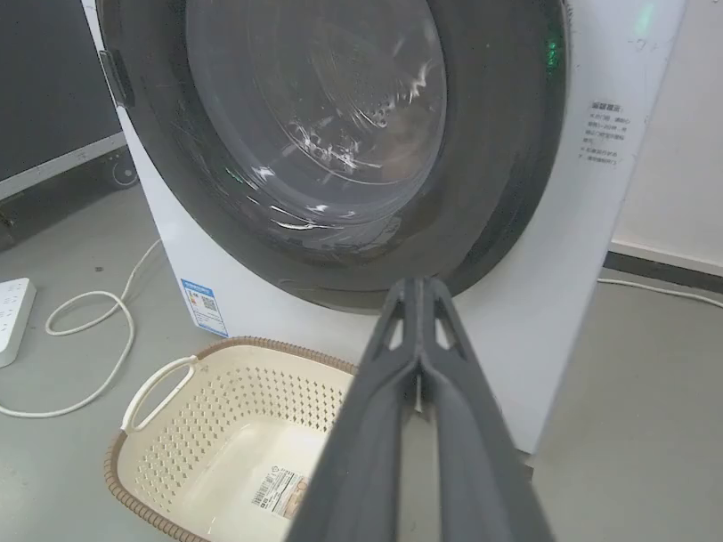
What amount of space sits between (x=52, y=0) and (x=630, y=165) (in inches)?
50.29

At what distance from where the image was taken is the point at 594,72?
0.300 metres

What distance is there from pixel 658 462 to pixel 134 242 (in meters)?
1.192

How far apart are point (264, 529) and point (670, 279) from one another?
901mm

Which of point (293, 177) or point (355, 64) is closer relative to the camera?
point (355, 64)

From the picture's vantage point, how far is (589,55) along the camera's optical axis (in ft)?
0.974

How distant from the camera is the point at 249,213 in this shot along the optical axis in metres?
0.536

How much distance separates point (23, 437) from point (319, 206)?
1.945 feet

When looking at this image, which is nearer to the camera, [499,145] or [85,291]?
[499,145]

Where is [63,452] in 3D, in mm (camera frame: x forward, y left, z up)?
(675, 438, -268)

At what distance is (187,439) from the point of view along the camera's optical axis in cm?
60.4

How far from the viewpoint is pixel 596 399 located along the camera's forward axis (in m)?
0.675

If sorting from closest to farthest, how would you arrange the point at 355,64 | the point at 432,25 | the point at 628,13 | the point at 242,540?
the point at 628,13 < the point at 432,25 < the point at 355,64 < the point at 242,540

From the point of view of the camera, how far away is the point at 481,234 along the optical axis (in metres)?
0.370

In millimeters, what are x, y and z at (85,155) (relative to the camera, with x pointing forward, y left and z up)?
(1203, 722, 305)

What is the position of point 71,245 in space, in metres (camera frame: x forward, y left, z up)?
(1.152, 0.723, 0.065)

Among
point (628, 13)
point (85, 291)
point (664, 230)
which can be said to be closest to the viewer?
point (628, 13)

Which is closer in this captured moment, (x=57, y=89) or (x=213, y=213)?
(x=213, y=213)

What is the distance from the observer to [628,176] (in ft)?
1.071

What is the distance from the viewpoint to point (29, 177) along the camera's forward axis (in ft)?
3.569

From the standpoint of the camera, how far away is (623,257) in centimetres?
89.3

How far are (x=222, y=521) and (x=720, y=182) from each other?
983mm

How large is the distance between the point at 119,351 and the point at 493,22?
32.28 inches
